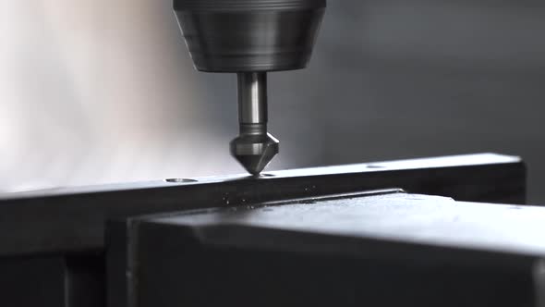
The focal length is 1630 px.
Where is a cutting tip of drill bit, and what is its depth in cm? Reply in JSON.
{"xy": [254, 151], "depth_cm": 54.8}
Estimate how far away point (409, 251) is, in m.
0.43
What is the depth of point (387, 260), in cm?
42.9
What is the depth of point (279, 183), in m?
0.53
